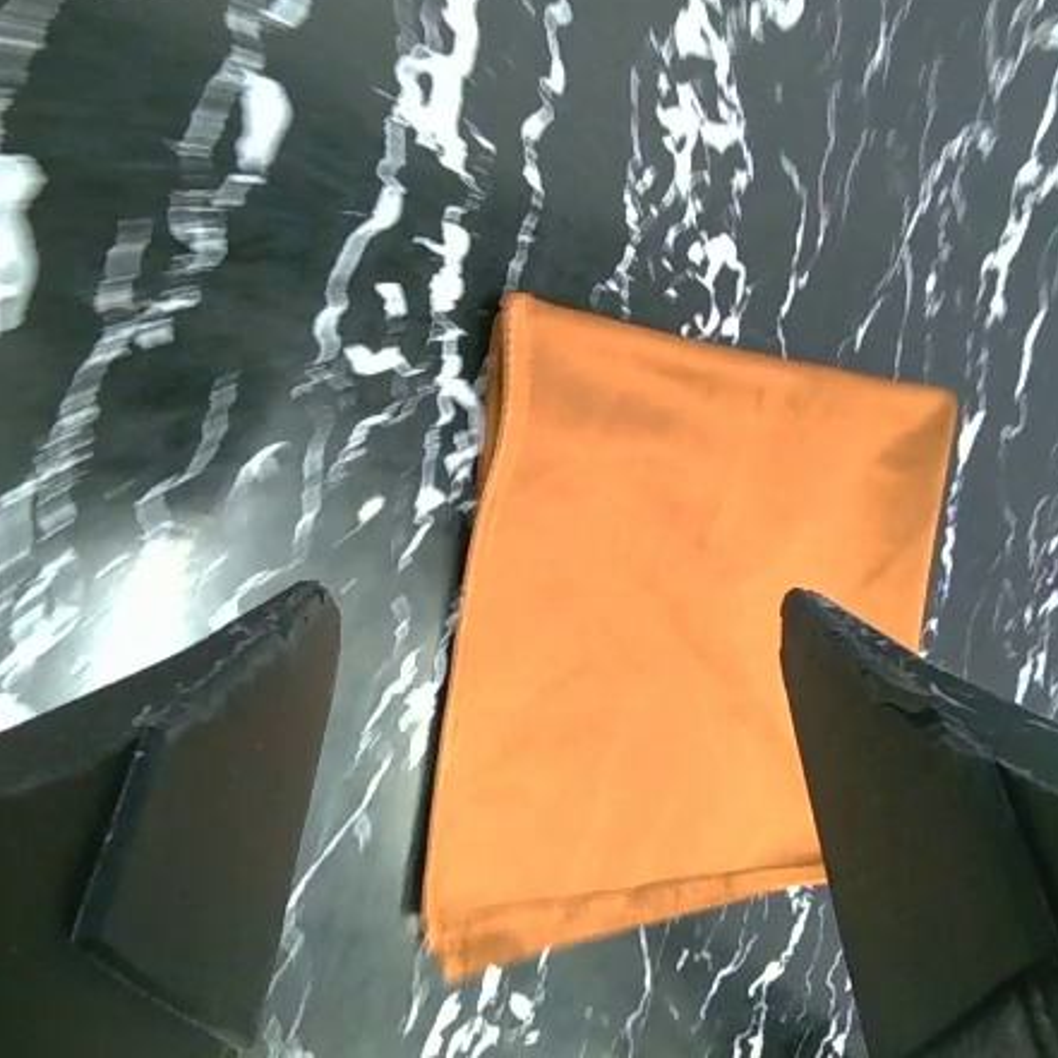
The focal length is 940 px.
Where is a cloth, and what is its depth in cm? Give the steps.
Position in the image: (672, 481)
Opposite edges: (643, 922), (728, 348)
Span in pixels = sqrt((728 - 643)^2 + (922 - 348)^2) = 580 px
Physical span ≈ 24.0 cm
Distance = focal length * physical span / span in pixels = 940 * 24.0 / 580 = 38.9 cm
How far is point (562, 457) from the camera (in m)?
0.344
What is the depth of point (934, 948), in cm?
8.8
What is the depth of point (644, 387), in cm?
36.0
